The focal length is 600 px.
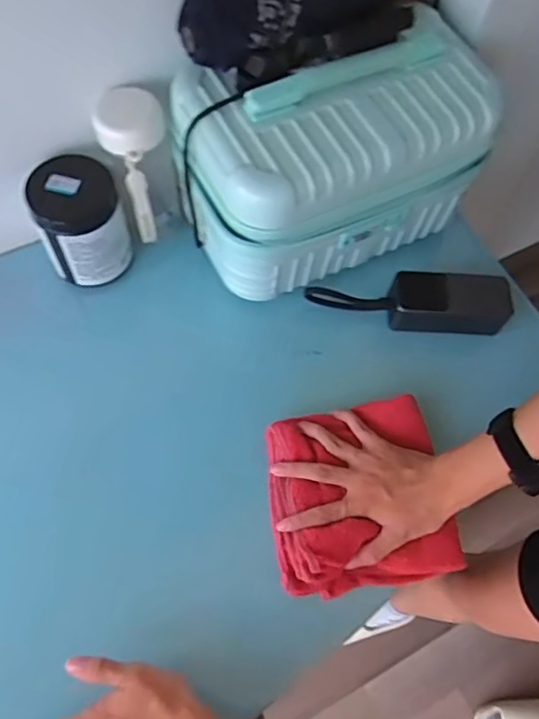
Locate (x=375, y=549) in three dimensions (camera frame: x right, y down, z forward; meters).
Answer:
(0.099, 0.177, 0.557)

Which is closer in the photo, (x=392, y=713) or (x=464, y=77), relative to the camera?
(x=464, y=77)

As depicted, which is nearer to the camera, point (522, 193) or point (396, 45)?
point (396, 45)

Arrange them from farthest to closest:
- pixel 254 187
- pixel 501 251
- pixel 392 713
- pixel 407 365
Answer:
pixel 501 251, pixel 392 713, pixel 407 365, pixel 254 187

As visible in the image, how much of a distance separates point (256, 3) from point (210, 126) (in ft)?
0.364

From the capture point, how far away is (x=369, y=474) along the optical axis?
0.577 metres

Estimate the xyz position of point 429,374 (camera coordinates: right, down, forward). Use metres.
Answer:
(0.240, 0.022, 0.898)

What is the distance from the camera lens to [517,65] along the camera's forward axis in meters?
0.868

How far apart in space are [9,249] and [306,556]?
0.499 m

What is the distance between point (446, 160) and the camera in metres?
0.583

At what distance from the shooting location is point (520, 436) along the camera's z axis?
492 mm

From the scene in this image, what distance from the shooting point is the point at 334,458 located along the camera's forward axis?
1.943 feet

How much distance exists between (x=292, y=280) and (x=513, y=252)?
1.100 metres

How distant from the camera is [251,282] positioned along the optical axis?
2.079 feet

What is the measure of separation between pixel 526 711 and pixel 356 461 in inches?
34.46

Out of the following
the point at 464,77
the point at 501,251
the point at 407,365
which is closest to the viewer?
the point at 464,77

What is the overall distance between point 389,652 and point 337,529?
0.775 metres

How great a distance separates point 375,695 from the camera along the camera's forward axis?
1.154m

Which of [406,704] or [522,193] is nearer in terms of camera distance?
[406,704]

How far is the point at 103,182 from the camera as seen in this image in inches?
24.43

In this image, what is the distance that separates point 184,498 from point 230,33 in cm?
93.7

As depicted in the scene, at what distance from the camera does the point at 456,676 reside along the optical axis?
3.867 feet

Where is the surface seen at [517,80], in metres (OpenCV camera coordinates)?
(0.379, -0.426, 0.915)
